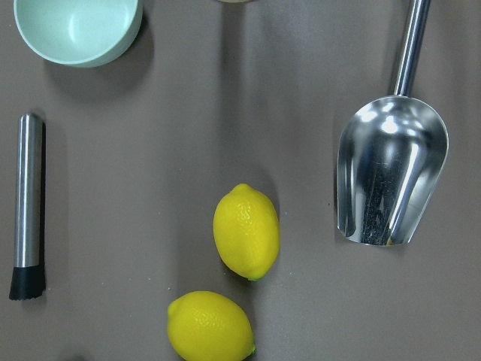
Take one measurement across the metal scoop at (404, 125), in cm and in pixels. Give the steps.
Physical size ≈ 8.4 cm
Edges: (361, 108), (447, 143)
Size in pixels = √((447 - 361)² + (143 - 108)²) = 93 px
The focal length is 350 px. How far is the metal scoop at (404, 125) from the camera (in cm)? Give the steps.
Depth = focal length · physical size / size in pixels = 350 · 8.4 / 93 = 31.6 cm
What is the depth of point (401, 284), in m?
0.356
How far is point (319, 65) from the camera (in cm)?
37.4
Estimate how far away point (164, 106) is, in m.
0.393
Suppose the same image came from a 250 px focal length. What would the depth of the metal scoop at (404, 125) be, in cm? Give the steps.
Depth = focal length · physical size / size in pixels = 250 · 8.4 / 93 = 22.6 cm
